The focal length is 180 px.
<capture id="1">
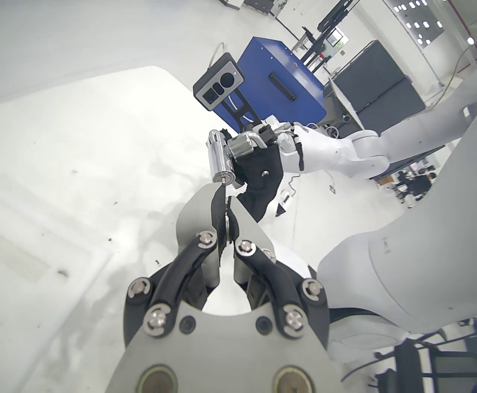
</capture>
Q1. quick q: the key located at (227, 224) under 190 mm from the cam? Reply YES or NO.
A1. YES.

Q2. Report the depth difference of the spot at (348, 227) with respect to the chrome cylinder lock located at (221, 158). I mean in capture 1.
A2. With the chrome cylinder lock located at (221, 158) set to zero depth, the spot at (348, 227) sits at 2145 mm.

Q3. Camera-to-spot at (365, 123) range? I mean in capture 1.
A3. The depth of the spot at (365, 123) is 2978 mm.

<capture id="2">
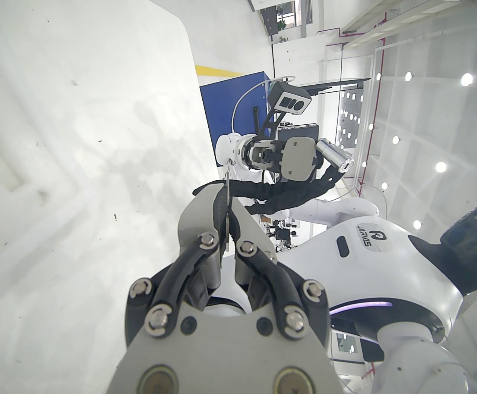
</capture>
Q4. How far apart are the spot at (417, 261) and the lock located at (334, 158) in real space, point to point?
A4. The real-world distance between the spot at (417, 261) and the lock located at (334, 158) is approximately 339 mm.

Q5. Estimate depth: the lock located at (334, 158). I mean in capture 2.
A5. The range from the camera to the lock located at (334, 158) is 217 mm.

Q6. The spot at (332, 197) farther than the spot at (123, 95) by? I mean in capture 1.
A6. Taking the spot at (123, 95) as the reference, the spot at (332, 197) is farther away by 2001 mm.

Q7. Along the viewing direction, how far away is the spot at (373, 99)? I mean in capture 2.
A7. Relative to the camera, the spot at (373, 99) sits at a depth of 5481 mm.

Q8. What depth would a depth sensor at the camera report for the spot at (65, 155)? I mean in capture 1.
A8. The spot at (65, 155) has a depth from the camera of 291 mm.

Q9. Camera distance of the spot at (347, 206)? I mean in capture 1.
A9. By my estimate, the spot at (347, 206) is 2594 mm from the camera.

